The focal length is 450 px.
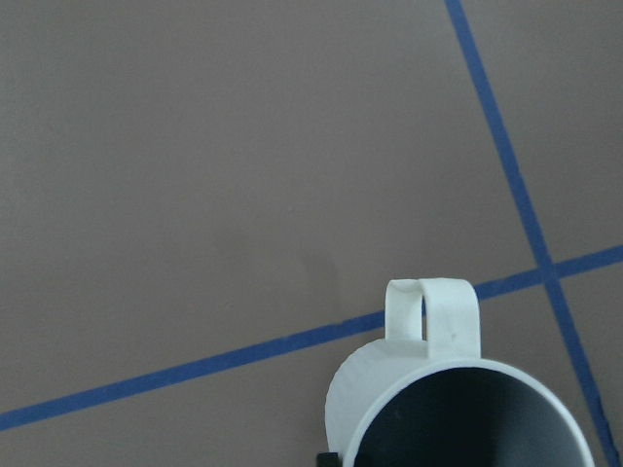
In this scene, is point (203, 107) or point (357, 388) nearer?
point (357, 388)

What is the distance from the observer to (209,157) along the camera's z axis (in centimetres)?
28.9

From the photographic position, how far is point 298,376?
0.887 ft

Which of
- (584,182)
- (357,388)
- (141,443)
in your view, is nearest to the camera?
(357,388)

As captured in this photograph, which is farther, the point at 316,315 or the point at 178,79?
the point at 178,79

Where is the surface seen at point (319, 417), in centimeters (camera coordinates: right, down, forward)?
(0.5, 10.7, 26.7)

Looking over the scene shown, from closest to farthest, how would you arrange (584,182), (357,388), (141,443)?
(357,388) → (141,443) → (584,182)

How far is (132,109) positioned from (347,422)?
0.23m

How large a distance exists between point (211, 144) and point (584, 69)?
24.8cm

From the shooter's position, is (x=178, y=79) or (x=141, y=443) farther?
(x=178, y=79)

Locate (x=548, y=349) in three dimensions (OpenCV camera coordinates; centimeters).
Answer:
(14.2, 6.8, 27.2)

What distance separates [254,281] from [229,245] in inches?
1.08

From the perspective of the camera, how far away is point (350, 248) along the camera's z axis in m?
0.28

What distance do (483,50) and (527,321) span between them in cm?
17.7

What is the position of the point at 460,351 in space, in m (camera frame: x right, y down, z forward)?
(0.057, 0.045, 0.174)

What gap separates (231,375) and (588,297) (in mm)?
222

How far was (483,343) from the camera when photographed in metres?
0.27

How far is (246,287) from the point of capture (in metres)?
0.28

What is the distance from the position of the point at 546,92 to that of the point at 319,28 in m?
0.15

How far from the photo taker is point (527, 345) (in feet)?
0.89

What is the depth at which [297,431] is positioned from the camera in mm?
266

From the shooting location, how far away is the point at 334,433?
0.20 meters

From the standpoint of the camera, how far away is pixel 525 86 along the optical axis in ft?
0.97
